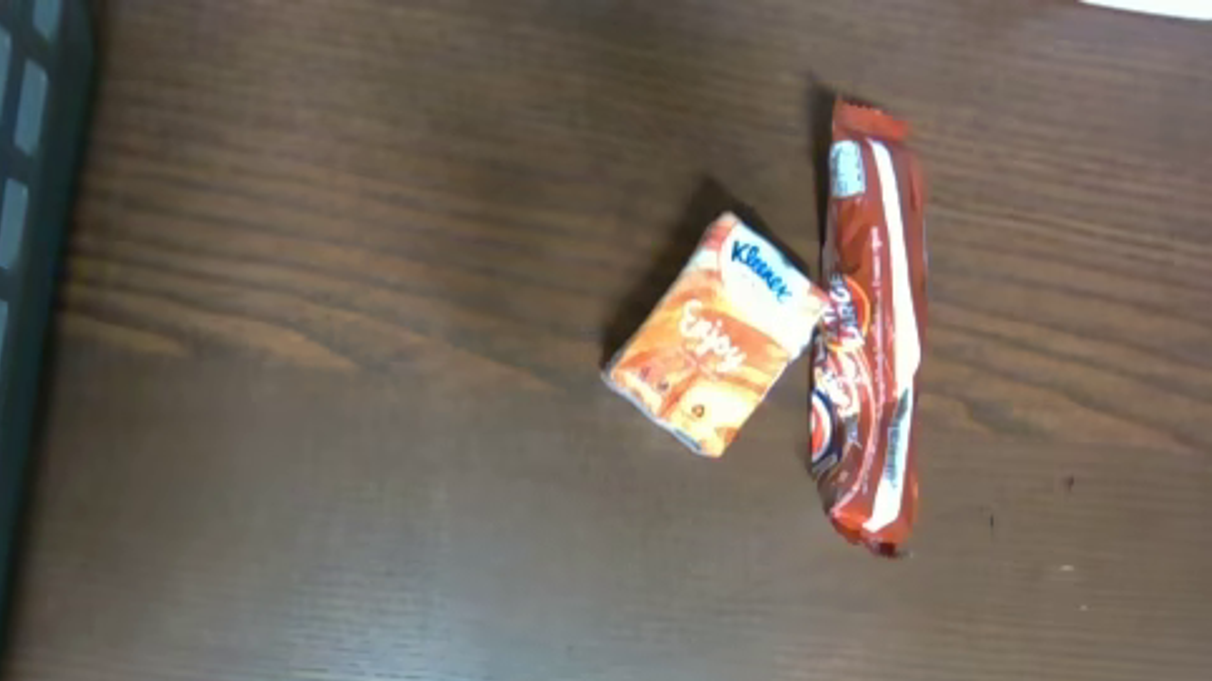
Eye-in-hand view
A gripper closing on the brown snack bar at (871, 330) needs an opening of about four centimetres.
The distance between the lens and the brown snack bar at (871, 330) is thirty centimetres.
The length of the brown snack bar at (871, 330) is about seventeen centimetres.
